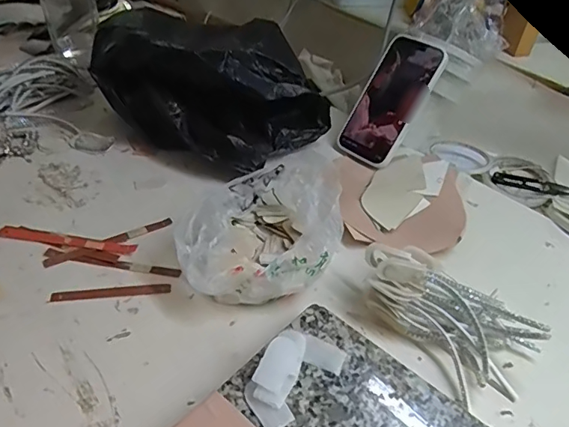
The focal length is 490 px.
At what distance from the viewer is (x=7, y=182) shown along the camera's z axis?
57.9cm

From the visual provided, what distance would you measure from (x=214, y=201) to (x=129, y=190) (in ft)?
0.423

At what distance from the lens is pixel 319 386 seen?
0.387 m

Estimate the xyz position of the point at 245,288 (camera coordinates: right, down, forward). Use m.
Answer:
(-0.035, 0.068, 0.451)

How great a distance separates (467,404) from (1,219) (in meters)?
0.491

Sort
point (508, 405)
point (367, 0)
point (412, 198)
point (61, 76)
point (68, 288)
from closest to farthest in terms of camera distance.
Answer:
point (508, 405)
point (68, 288)
point (412, 198)
point (61, 76)
point (367, 0)

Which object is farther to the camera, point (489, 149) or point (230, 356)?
point (489, 149)

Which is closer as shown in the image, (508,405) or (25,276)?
(508,405)

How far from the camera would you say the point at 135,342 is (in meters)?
0.435

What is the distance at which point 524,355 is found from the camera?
45.0cm

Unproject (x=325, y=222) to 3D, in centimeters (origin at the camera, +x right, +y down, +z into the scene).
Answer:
(3.9, 0.8, 47.2)

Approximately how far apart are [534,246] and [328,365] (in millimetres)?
307

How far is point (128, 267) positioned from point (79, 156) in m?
0.208

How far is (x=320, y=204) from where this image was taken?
0.487 m

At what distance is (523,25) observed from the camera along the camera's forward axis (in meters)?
0.697

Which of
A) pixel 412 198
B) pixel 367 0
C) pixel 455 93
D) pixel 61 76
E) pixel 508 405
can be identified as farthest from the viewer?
pixel 367 0

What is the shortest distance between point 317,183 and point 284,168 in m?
0.045

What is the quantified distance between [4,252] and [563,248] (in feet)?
1.982

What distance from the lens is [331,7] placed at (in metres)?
0.880

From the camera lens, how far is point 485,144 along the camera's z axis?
717 millimetres

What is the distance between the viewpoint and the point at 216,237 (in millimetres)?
472

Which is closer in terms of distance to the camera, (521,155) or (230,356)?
(230,356)

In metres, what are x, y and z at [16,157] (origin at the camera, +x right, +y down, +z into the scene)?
(-0.334, -0.070, 0.616)
